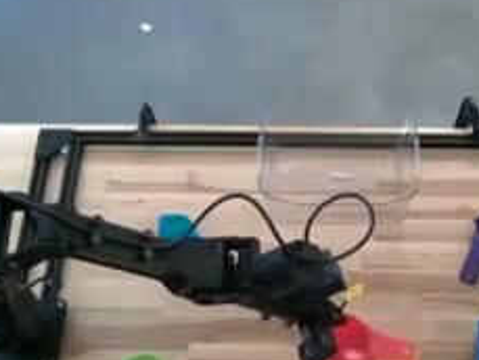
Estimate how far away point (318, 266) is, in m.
0.814
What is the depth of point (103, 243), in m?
0.717
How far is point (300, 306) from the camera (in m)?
0.887
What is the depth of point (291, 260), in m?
0.785
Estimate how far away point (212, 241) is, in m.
0.805
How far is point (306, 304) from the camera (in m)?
0.876
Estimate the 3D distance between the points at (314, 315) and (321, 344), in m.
0.055
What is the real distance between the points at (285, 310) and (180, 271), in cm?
17.0
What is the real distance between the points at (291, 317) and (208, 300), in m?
0.137
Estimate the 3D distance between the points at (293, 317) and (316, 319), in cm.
3.1
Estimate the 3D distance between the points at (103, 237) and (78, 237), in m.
0.028
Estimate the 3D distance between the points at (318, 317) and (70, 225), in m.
0.352
